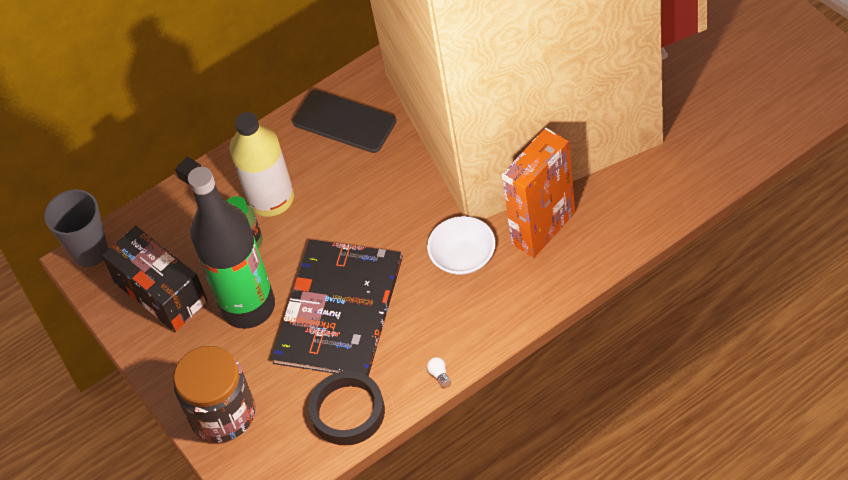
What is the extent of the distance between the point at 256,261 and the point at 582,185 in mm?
473

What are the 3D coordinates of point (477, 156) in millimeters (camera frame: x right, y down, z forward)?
(70, -109, 2473)

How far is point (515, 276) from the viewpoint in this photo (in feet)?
8.318

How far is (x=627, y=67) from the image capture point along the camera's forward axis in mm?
2457

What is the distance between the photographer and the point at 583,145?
255.3 cm

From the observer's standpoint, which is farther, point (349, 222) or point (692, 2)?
point (349, 222)

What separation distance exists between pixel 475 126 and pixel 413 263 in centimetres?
24.2

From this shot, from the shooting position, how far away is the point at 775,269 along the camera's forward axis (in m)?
3.427

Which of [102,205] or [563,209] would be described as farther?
[102,205]

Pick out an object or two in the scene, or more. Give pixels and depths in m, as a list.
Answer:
- box (155,278): 2.514 m

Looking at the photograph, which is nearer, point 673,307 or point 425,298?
point 425,298

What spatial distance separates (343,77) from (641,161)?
0.460 meters

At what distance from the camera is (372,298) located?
2.528 m

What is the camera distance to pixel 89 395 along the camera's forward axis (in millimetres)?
3449

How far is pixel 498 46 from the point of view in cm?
231.5

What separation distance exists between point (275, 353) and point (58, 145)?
26.55 inches

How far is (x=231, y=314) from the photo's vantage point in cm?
251.3

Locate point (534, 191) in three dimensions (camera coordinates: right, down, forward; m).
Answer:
(0.142, -0.062, 2.437)
